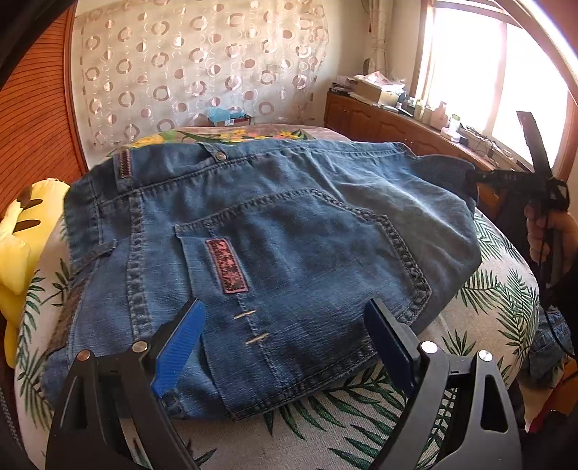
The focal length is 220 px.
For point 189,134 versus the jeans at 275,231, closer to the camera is the jeans at 275,231.
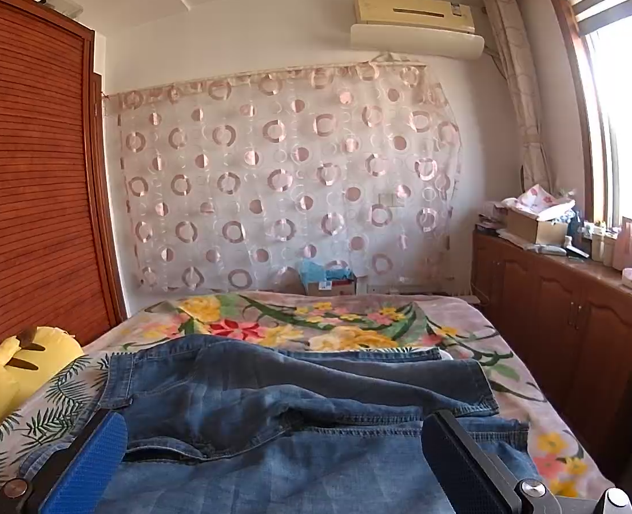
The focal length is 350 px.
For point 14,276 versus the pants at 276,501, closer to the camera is the pants at 276,501.
